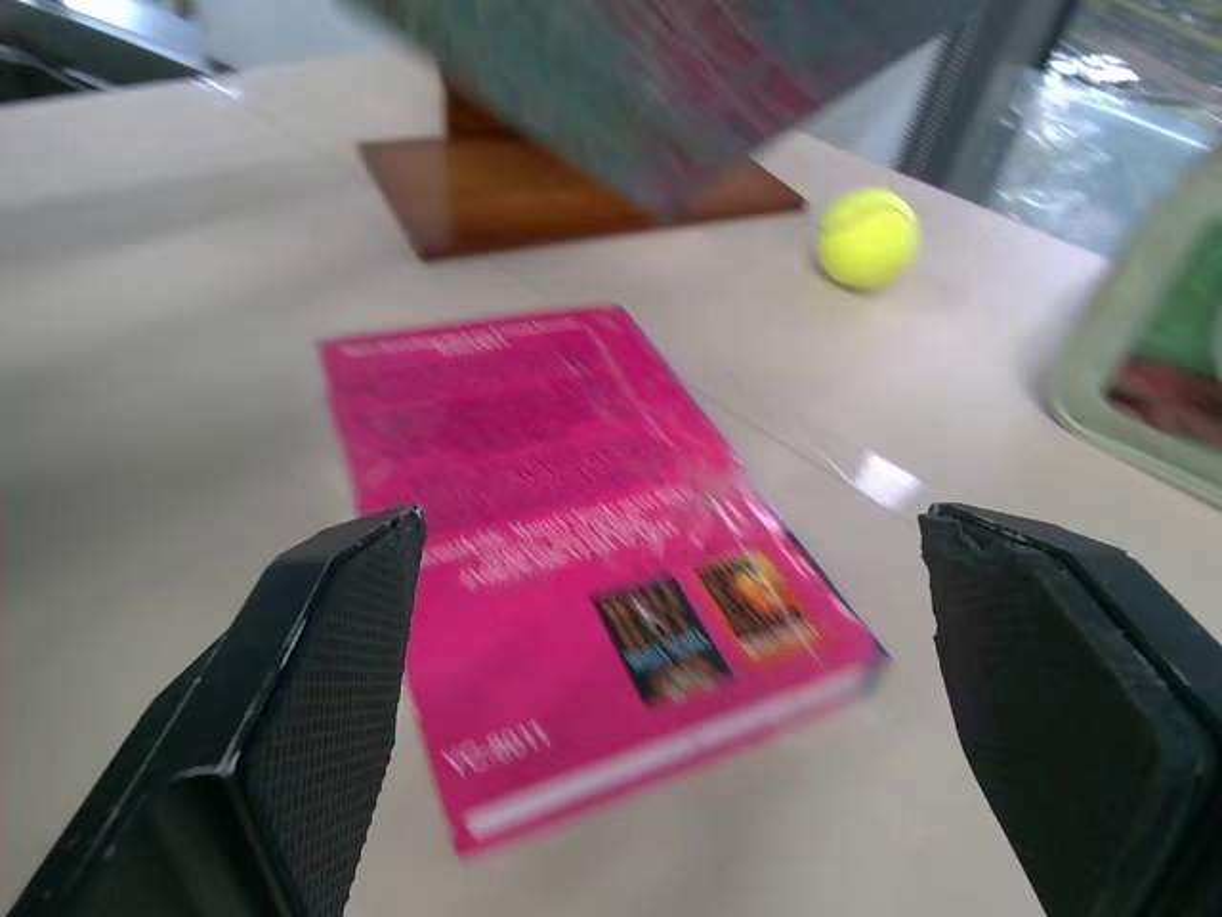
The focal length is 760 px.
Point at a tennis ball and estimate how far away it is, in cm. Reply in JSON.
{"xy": [869, 237], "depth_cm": 44.4}
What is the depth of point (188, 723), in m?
0.060
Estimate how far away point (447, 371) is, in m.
0.334
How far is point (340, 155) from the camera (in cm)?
54.6
